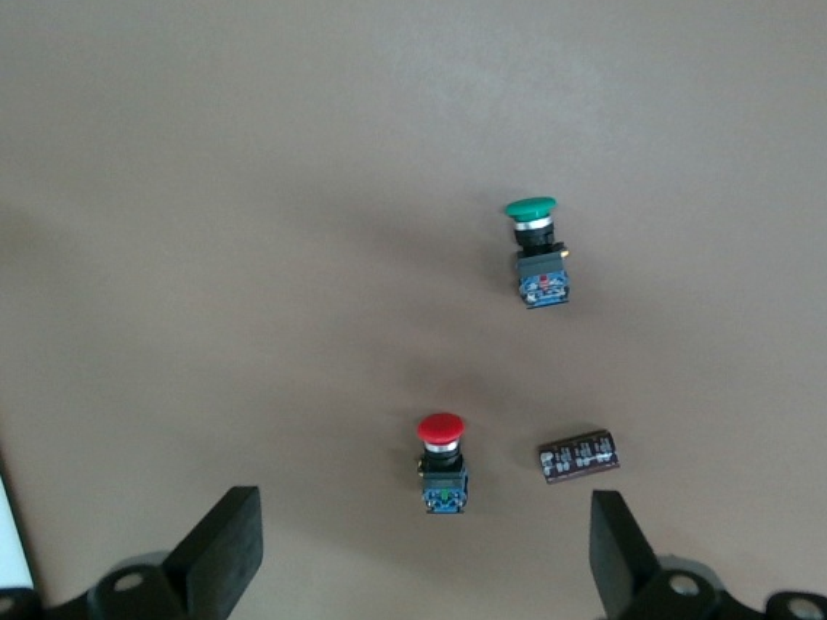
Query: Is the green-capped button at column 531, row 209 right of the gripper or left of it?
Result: right
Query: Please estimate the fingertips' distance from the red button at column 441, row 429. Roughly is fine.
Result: approx. 29 centimeters
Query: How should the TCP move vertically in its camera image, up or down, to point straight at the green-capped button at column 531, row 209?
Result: up
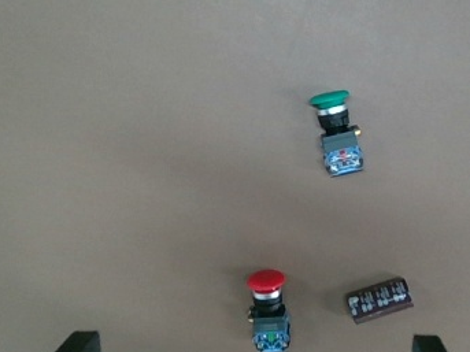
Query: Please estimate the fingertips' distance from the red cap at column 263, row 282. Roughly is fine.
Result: approx. 37 centimeters
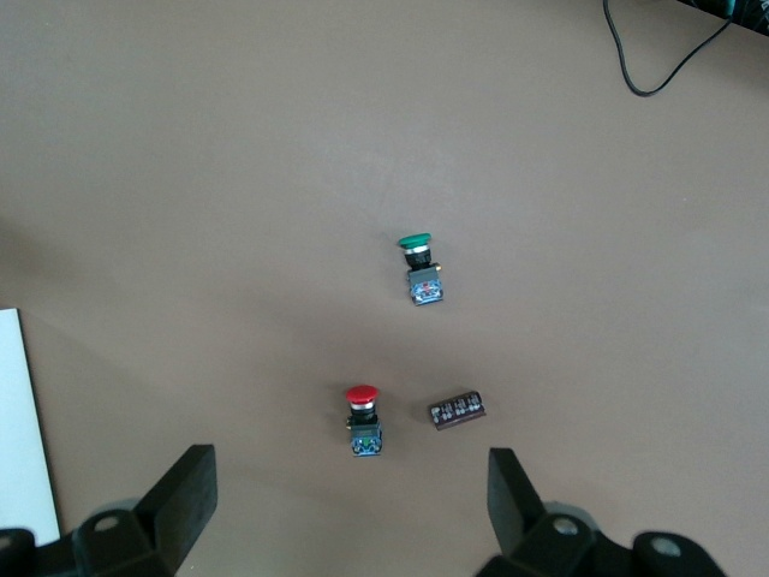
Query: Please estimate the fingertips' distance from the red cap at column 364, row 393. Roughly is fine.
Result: approx. 39 centimeters
